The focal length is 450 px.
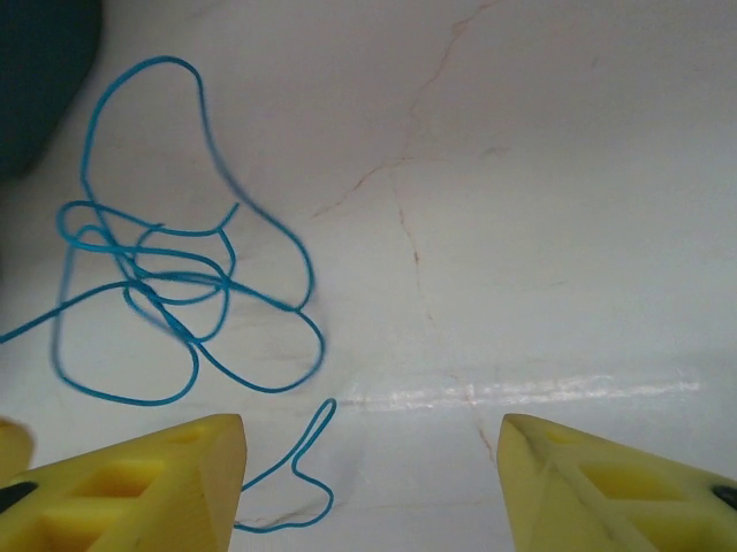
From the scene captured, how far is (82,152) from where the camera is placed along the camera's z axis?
0.725 feet

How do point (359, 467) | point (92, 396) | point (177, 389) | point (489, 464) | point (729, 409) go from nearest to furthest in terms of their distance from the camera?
point (729, 409), point (489, 464), point (359, 467), point (177, 389), point (92, 396)

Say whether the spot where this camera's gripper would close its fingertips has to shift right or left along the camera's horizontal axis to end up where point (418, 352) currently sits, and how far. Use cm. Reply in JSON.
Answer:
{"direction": "right", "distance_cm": 1.9}

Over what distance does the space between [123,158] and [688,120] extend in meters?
0.221

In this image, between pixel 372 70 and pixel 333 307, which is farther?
pixel 333 307

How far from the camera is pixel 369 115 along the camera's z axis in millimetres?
159

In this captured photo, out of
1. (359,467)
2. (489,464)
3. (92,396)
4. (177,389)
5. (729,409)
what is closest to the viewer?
(729,409)

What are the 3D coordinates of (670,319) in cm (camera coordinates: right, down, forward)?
(9.3, 1.3, 13.7)

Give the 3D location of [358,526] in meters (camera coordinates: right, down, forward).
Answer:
(-0.003, 0.115, 0.207)

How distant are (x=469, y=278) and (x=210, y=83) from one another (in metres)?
0.129

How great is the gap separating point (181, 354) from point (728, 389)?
222 mm

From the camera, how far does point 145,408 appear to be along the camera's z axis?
249mm

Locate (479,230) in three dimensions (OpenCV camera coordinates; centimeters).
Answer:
(3.8, -1.5, 15.4)

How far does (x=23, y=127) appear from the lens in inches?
7.87

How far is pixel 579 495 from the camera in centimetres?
6.2

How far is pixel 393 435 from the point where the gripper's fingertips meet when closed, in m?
0.100

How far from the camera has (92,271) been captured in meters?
0.240

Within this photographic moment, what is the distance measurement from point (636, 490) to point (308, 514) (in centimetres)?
18.2

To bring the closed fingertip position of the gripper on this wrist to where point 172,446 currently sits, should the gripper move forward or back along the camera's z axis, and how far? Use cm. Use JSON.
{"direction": "back", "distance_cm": 1.8}

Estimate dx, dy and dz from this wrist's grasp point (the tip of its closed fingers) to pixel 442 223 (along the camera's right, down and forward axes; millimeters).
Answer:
(25, -52, 64)

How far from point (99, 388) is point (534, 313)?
245 millimetres

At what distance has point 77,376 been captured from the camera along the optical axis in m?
0.268

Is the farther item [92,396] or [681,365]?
[92,396]

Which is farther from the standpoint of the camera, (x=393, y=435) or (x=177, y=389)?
(x=177, y=389)

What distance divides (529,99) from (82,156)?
208mm

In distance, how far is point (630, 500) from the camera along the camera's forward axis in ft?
0.200

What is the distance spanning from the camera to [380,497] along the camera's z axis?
0.650 feet
